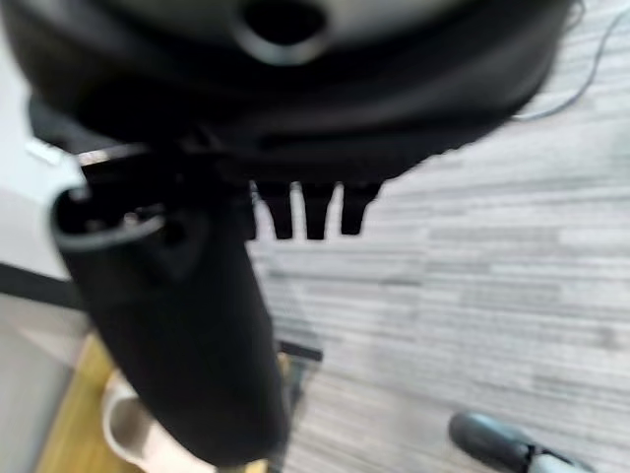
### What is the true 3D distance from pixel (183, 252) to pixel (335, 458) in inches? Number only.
24.7

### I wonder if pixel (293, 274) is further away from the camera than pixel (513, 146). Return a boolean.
True

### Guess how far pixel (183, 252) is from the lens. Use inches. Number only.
2.5

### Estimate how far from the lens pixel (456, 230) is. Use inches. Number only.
23.1

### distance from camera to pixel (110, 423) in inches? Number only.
15.1

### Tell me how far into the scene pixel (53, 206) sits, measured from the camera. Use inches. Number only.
2.5

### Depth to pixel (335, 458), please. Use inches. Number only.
21.5

